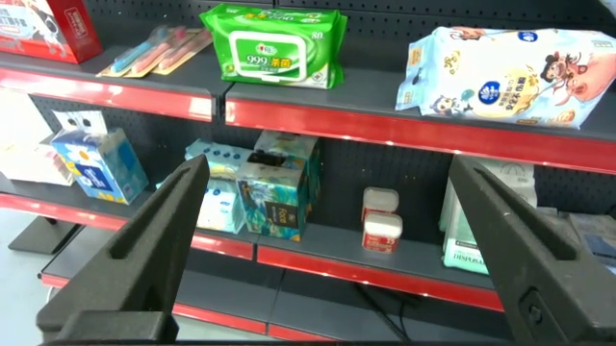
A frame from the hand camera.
Q1. how far away is the surface at (137, 165) from the camera in this shot
Measure in inches. Leave out the unit.
A1. 31.6

Q2. Depth-wise, the surface at (244, 196) or the surface at (2, 122): which comes first?
A2. surface at (244, 196)

Q3. how about the surface at (444, 281), is it farther than 57 inches from the camera
(yes/no)
A3. no

Q4. Can you measure the surface at (23, 61) to the surface at (117, 55), in inches? Leave out the unit.
A4. 6.4

Q5. Give me the direct distance from the surface at (4, 169) to the surface at (2, 122). Measure in inches. Leave out the unit.
A5. 6.2

Q6. In this picture, how far from the camera is the surface at (23, 61), in inches? Leave out the unit.
A6. 22.1

Q7. If I'm looking through this camera, how far away is the surface at (4, 169), in inches? Leave out the unit.
A7. 34.1

